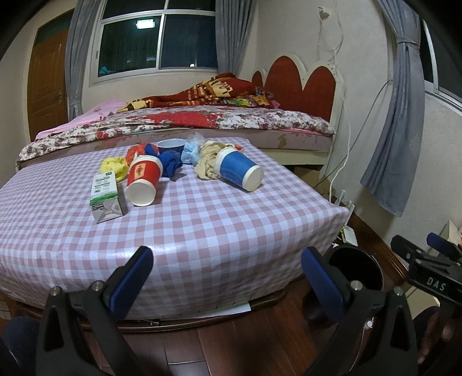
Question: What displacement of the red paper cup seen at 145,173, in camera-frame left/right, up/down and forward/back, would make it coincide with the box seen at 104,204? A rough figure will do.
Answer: 5 cm left; 5 cm down; 4 cm back

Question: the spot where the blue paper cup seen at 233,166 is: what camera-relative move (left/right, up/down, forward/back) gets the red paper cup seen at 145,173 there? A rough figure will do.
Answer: 15 cm right; 2 cm up; 5 cm forward

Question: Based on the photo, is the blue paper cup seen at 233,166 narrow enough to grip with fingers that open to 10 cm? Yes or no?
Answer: yes

